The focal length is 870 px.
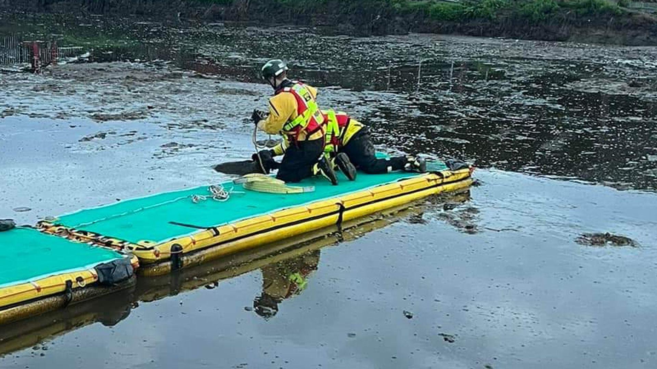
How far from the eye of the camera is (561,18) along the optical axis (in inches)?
1481

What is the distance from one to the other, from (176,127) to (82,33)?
888 inches

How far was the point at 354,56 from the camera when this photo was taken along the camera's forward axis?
28203 mm

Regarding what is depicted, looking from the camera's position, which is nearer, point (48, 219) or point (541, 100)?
point (48, 219)

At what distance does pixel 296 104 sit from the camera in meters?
8.80

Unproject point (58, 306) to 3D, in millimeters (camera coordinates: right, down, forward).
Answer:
(-1973, 896, 6324)

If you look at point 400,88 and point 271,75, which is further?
point 400,88

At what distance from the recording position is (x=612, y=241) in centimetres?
865

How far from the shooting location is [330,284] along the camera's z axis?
7.22 meters

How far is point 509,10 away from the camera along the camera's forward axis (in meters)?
39.6

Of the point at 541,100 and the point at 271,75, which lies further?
the point at 541,100

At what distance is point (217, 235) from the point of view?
7.46 m

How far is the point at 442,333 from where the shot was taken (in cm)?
629

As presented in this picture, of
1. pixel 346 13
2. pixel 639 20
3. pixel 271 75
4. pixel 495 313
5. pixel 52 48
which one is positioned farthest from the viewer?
pixel 346 13

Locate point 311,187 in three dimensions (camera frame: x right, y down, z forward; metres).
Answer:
(-0.18, 0.03, 9.09)

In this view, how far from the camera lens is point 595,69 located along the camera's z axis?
83.1 feet

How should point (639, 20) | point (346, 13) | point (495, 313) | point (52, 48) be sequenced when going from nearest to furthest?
1. point (495, 313)
2. point (52, 48)
3. point (639, 20)
4. point (346, 13)

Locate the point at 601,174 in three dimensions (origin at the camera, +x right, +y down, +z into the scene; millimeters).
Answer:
(3653, -135, 11609)

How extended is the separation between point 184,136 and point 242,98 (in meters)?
4.52

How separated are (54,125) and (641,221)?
29.9ft

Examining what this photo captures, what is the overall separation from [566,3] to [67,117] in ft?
95.5

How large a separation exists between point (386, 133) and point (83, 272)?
854 cm

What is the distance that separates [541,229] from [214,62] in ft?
55.7
